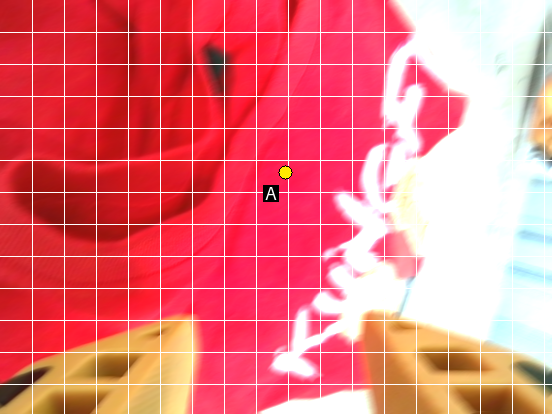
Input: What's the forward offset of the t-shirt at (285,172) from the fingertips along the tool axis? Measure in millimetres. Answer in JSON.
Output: {"estimate_mm": 83}
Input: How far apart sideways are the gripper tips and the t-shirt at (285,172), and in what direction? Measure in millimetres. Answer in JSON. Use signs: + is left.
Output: {"left_mm": -5}
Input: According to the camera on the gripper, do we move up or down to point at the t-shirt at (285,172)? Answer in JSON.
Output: {"estimate": "up"}
